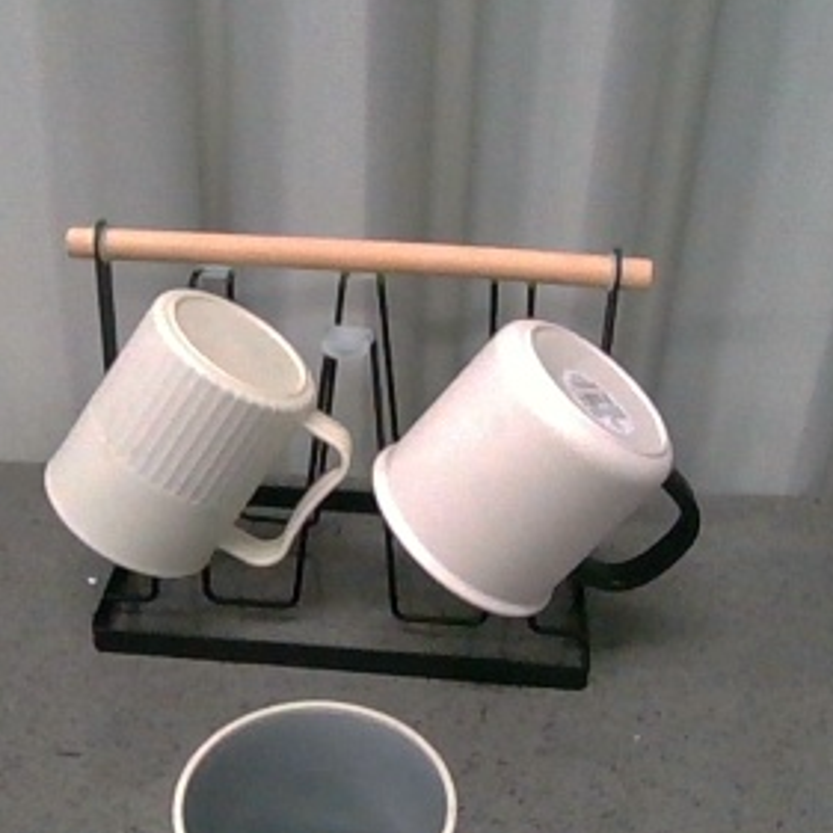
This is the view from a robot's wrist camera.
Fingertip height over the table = 281 mm
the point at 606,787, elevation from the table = 0 mm
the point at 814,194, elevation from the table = 171 mm
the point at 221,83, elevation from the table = 215 mm
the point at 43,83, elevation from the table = 220 mm
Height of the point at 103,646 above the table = 0 mm
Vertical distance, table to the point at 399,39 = 241 mm
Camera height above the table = 351 mm
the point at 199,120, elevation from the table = 197 mm
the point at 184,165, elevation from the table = 176 mm
